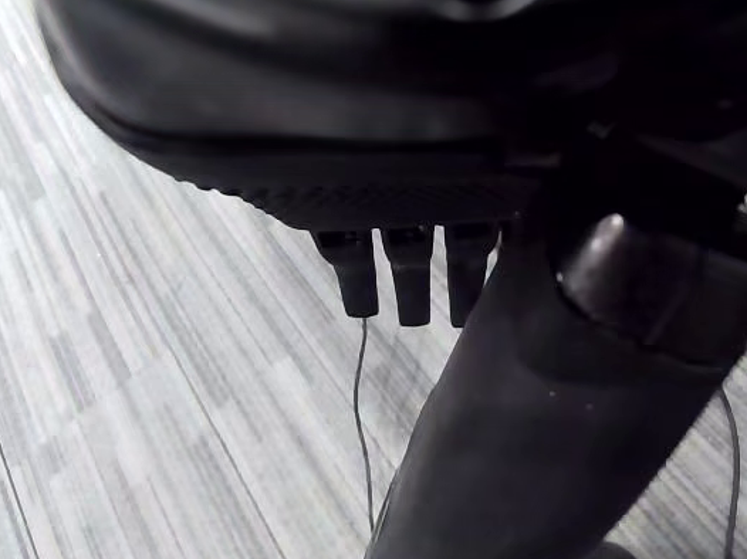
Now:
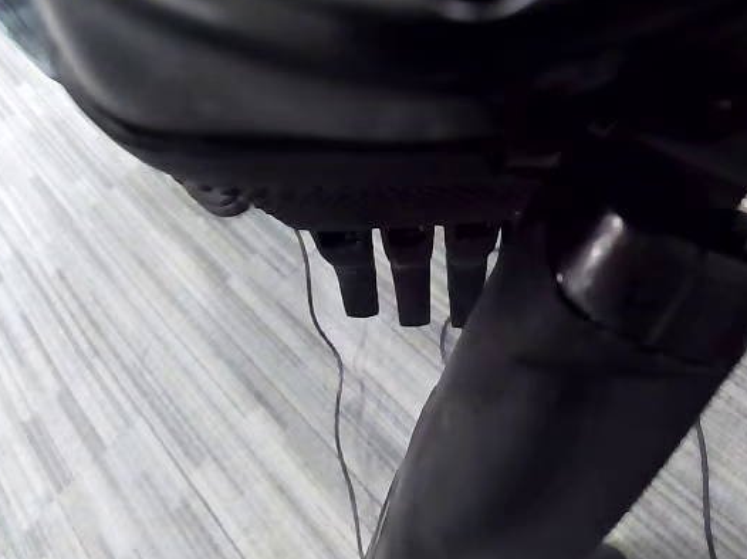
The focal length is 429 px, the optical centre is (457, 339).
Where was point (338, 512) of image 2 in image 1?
[353, 473]
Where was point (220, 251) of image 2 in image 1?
hidden
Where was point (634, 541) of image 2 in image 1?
[650, 548]
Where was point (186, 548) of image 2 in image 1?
[199, 484]
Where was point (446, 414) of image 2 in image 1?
on the gripper
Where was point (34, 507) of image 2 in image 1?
[54, 422]
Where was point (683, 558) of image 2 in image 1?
out of view
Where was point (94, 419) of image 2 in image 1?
[122, 345]
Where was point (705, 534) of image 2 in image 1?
[724, 553]
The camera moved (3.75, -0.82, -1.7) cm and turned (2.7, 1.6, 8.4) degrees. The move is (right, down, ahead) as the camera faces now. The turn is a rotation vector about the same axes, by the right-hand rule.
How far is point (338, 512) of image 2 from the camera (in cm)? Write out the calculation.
In image 1: (353, 473)
Lens distortion: small
With the camera's turn undone = (353, 473) rotated by (-2.7, -1.6, -8.4) degrees = (361, 512)
Parallax in x = 361 - 338 = 23 px
Pixels from centre = 361 - 457 = -96 px
Depth = (focal length * move right - pixels from centre * move ahead) / parallax = (429 * 3.75 - (-96) * (-1.7)) / 23 = (1608.75 - 163.2) / 23 = 1445.55 / 23 = 62.9 cm
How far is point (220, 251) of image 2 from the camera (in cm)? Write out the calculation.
In image 1: hidden, so can't triangulate
Depth: about 84.4 cm
